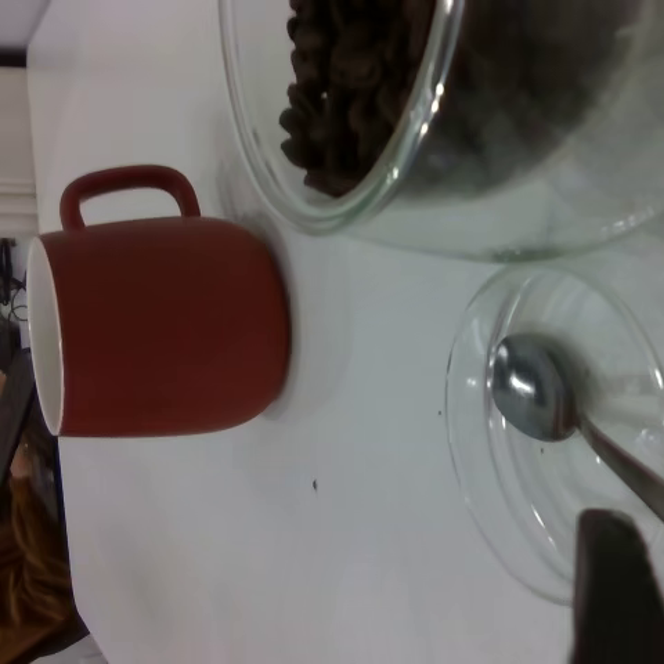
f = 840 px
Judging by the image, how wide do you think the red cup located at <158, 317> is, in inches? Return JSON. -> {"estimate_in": 4.3}
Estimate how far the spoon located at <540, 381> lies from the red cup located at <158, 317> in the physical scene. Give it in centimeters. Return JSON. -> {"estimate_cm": 17.0}
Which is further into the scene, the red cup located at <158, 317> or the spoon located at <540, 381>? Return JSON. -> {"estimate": "red cup"}
